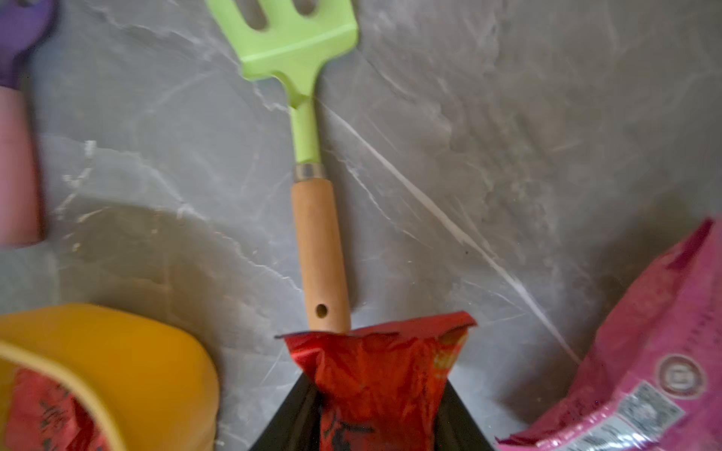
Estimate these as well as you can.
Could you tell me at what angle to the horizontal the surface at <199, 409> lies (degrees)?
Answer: 82
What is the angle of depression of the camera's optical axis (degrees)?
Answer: 79
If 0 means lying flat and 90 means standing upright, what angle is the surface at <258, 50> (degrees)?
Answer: 43
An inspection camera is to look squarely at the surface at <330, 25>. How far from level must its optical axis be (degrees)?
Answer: 68
